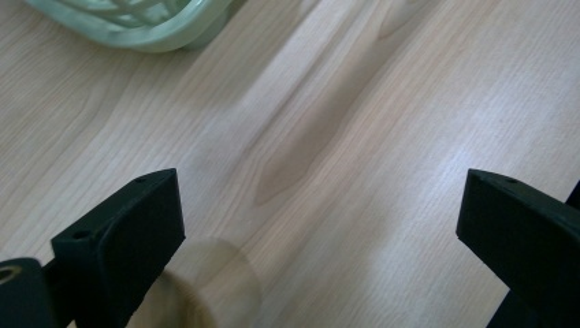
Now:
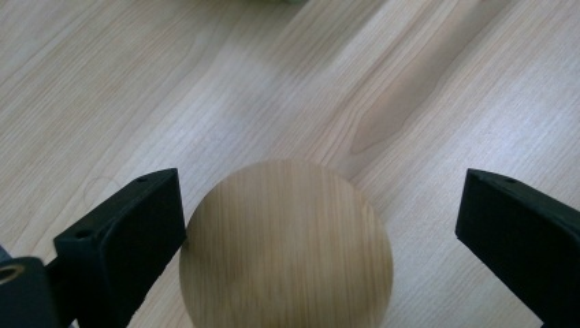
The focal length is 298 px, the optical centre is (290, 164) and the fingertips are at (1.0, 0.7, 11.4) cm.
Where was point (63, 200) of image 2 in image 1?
out of view
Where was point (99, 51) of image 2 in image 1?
out of view
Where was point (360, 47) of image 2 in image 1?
[261, 92]
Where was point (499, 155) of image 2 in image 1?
[405, 195]
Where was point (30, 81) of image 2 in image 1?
out of view
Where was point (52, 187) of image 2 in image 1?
out of view
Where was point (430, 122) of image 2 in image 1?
[334, 166]
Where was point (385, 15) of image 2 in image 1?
[285, 57]
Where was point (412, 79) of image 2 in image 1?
[314, 123]
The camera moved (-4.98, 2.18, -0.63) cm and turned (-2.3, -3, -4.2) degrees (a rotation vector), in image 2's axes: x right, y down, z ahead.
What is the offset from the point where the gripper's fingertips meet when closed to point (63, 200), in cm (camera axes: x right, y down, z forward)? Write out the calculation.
In image 1: out of view, so can't triangulate
Estimated depth ≈ 19.5 cm
Right of the camera ≈ -15.0 cm
Down from the camera ≈ 2.4 cm
Offset = (right, down, depth) - fingertips = (-15.0, 2.4, 19.5) - (1.0, 0.7, 11.4) = (-16.0, 1.7, 8.1) cm
Between the fingers? no
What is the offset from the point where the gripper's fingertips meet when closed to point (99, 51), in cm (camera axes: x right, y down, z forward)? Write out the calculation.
In image 1: out of view, so can't triangulate
Estimated depth ≈ 20.6 cm
Right of the camera ≈ -13.4 cm
Down from the camera ≈ -7.9 cm
Offset = (right, down, depth) - fingertips = (-13.4, -7.9, 20.6) - (1.0, 0.7, 11.4) = (-14.4, -8.6, 9.2) cm
Between the fingers? no
